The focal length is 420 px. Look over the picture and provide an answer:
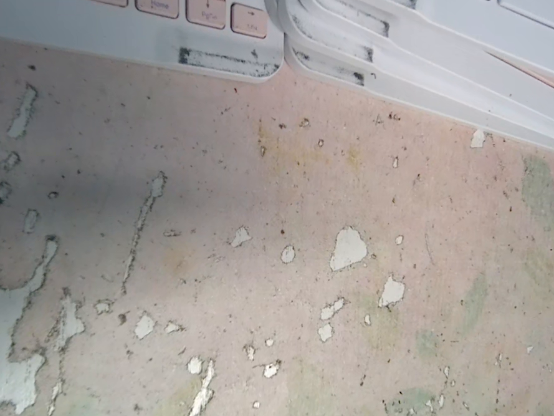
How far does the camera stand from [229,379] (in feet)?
0.561

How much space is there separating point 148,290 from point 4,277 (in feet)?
0.142

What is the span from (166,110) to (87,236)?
4.8 centimetres

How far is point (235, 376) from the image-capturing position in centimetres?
17.2

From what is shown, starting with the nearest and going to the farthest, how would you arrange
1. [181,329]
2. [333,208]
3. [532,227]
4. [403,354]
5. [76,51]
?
1. [76,51]
2. [181,329]
3. [333,208]
4. [403,354]
5. [532,227]

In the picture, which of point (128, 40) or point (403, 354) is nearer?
point (128, 40)

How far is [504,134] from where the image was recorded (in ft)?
0.733

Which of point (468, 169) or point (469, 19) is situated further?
point (468, 169)

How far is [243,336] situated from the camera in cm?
17.2

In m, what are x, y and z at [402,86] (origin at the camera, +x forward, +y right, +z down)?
(0.187, 0.057, -0.051)

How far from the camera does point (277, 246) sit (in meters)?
0.175

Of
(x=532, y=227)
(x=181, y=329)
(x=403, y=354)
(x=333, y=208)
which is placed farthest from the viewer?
(x=532, y=227)

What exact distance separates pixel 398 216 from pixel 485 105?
0.062m

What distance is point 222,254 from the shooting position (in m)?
0.166

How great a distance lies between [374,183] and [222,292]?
0.274ft

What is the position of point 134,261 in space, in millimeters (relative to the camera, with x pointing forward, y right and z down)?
(153, -50, 18)

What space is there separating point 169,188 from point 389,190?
0.101 m

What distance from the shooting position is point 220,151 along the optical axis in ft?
0.532

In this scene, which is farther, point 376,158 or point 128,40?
point 376,158

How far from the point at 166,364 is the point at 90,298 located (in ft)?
0.120

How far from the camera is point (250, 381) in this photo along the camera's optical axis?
0.175 meters

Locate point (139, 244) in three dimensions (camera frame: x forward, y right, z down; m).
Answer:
(0.153, -0.048, 0.013)

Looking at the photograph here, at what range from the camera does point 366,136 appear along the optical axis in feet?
0.619
